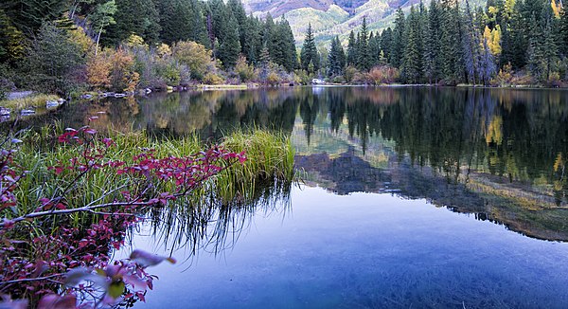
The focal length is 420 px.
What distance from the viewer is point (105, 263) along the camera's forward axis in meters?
3.46

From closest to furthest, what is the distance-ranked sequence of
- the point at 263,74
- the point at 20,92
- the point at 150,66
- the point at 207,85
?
the point at 20,92, the point at 150,66, the point at 207,85, the point at 263,74

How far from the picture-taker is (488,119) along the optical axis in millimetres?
17656

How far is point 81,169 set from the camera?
14.1 ft

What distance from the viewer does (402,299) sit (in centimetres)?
366

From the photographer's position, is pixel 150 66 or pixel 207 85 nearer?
pixel 150 66

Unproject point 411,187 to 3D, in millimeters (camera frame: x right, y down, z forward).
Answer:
(2264, 581, 7543)

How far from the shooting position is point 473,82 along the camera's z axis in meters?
57.5

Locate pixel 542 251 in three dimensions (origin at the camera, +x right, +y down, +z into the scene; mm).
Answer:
(2861, 1072, 4688)

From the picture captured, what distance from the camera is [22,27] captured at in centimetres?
2875

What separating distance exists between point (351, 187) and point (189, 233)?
3.41 m

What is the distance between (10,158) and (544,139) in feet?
44.0

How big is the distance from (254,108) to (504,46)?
49570 mm

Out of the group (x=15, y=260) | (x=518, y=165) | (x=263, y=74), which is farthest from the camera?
(x=263, y=74)

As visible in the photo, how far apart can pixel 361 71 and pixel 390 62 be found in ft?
18.3

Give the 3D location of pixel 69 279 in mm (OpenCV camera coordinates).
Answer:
(-545, 317, 1079)

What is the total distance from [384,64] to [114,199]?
7535 centimetres

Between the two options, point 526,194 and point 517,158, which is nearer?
point 526,194

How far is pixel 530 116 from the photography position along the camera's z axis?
18.6m

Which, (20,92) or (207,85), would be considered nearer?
(20,92)

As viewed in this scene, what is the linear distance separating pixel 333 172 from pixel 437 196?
247 cm

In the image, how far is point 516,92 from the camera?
40219mm

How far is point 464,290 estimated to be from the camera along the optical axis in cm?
381
